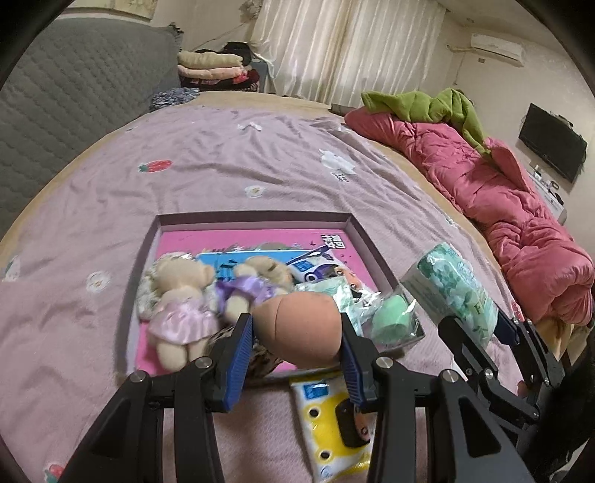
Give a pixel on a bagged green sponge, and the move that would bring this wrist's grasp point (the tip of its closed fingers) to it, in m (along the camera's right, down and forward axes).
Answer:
[391, 320], offset (0.096, 0.026, 0.079)

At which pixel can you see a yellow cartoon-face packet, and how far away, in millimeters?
[331,427], 156 millimeters

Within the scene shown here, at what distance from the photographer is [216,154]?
0.459 m

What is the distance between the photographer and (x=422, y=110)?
2.427 ft

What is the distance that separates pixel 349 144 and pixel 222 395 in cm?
76.2

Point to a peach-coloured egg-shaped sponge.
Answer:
(299, 329)

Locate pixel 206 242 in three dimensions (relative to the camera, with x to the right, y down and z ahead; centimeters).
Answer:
(-12.1, -2.3, 29.8)

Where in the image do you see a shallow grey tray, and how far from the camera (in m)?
(257, 217), 0.327 m

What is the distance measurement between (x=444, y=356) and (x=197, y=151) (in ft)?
2.013

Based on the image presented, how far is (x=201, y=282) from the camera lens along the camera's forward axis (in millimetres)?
197

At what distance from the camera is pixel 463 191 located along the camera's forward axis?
61.0 cm

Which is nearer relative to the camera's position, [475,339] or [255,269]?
[475,339]

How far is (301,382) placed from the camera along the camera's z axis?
6.92 inches

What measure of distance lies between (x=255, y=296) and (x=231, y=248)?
136mm

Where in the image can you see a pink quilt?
(502, 201)

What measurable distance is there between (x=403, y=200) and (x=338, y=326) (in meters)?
0.481

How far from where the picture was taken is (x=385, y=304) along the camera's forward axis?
0.227 metres

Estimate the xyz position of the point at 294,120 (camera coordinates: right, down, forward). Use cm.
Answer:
(-0.3, -53.2, 76.0)

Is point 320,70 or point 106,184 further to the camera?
point 320,70

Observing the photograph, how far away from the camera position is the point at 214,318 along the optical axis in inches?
7.02

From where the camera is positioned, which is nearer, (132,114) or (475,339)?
(475,339)

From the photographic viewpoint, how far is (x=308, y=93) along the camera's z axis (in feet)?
7.185
